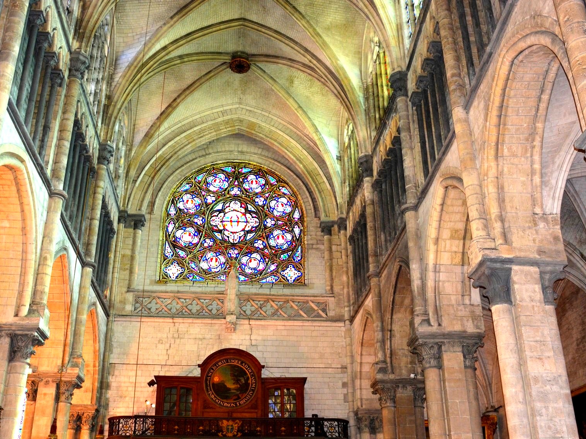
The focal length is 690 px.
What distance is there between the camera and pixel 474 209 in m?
10.9

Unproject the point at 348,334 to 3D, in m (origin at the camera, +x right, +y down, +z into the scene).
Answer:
(1.85, 3.87, 23.09)

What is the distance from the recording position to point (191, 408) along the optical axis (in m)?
20.8

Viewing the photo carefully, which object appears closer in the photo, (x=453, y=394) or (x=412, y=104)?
(x=453, y=394)

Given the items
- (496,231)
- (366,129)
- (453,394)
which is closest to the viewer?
(496,231)

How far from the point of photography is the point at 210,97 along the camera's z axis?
85.8 ft

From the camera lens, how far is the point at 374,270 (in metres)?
19.0

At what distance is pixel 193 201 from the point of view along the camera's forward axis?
2645cm

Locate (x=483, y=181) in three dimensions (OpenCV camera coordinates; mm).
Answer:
(3063, -617, 11055)

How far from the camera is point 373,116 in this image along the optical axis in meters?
20.4

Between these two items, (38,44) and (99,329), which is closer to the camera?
(38,44)

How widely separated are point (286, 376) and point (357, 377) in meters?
2.61

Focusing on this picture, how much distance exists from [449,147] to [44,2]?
8293 mm

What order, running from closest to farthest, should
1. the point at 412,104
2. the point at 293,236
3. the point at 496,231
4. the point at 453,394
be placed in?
the point at 496,231 → the point at 453,394 → the point at 412,104 → the point at 293,236

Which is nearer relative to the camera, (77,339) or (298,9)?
(77,339)

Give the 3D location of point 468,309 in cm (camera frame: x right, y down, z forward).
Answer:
(351, 179, 1372)

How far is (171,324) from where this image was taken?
2336 centimetres

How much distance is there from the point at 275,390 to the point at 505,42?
1429 centimetres

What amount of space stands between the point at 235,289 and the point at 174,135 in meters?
6.53

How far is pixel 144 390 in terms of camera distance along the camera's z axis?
22176 mm

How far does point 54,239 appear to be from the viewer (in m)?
13.6

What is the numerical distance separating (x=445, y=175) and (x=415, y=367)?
6600mm

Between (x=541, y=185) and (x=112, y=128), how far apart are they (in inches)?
516
